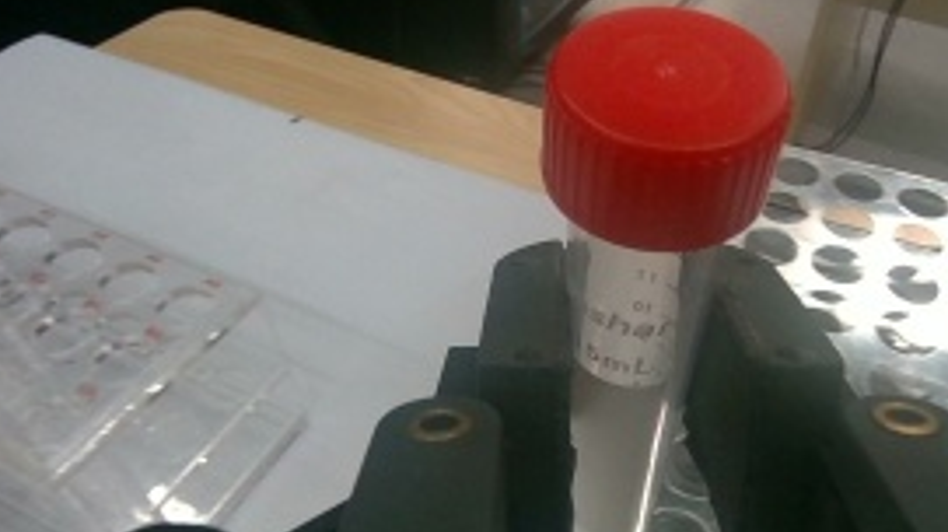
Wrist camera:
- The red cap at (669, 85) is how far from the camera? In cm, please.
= 5.7
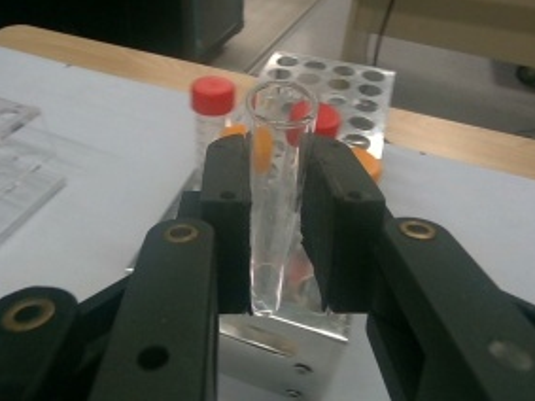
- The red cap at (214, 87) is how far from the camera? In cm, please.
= 19.0
